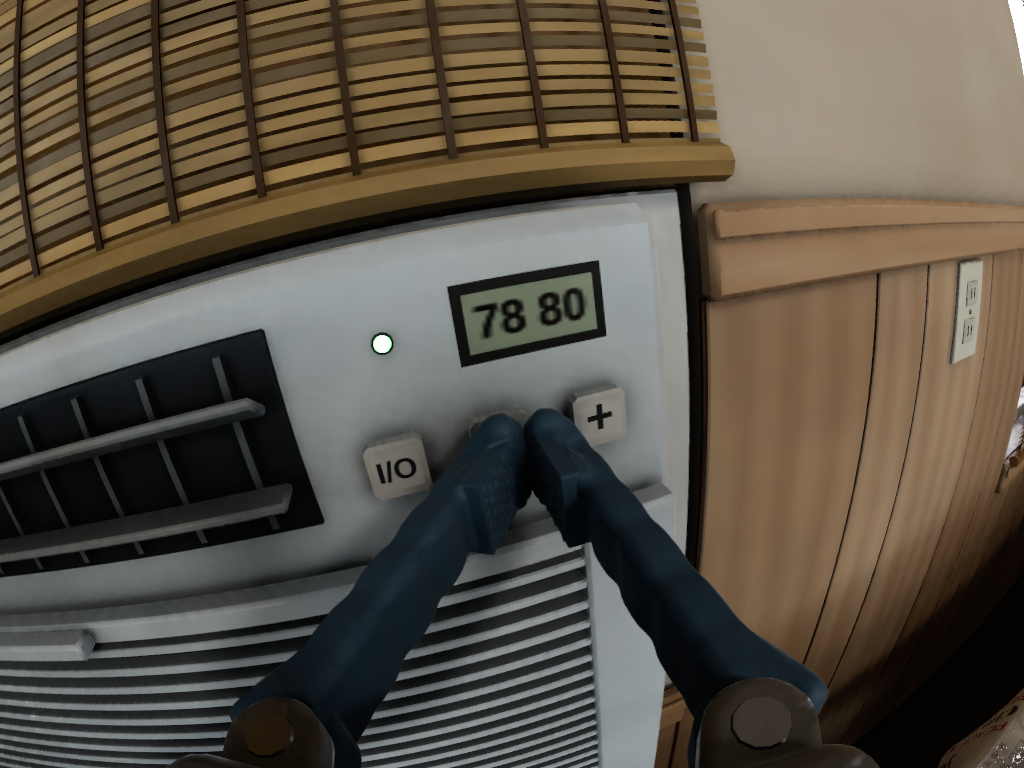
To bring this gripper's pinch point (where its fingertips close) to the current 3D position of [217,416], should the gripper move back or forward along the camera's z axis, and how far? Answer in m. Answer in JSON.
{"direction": "back", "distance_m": 0.036}

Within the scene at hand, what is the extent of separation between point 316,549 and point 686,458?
0.838ft

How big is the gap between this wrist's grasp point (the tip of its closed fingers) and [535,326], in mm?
45

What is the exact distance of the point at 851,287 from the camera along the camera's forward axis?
1.100 feet

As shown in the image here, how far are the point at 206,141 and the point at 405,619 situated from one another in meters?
0.221

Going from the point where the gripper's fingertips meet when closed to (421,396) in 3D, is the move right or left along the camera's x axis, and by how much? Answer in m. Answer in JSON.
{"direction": "left", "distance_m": 0.039}

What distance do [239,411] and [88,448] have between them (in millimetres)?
63

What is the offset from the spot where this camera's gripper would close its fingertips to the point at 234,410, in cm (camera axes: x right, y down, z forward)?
(-9.3, -1.5, -3.5)

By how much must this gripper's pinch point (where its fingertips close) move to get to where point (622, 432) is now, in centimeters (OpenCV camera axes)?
(3.9, -0.4, 2.3)

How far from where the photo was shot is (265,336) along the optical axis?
158 millimetres

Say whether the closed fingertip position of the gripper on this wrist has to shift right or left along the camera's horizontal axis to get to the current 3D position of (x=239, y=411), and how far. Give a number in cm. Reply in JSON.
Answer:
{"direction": "left", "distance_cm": 9.1}

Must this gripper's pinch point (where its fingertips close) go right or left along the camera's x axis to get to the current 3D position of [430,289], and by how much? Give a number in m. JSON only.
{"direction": "left", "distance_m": 0.034}

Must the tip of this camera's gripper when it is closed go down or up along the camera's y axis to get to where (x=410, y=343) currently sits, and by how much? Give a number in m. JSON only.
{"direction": "up", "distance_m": 0.038}

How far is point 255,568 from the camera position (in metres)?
0.182

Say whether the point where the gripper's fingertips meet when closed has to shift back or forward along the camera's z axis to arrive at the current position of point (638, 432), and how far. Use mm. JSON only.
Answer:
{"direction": "forward", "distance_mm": 36}

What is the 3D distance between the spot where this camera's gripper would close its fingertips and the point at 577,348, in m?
0.045

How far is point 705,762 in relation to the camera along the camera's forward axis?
1.98 inches

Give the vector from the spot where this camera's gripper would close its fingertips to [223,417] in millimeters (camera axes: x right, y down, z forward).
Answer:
(-98, -13, -33)

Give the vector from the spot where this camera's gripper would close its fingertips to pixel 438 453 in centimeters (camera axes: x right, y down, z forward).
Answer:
(-3.4, 0.3, 1.4)

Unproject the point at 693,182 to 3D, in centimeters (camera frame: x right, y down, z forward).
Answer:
(10.2, -11.4, 25.4)
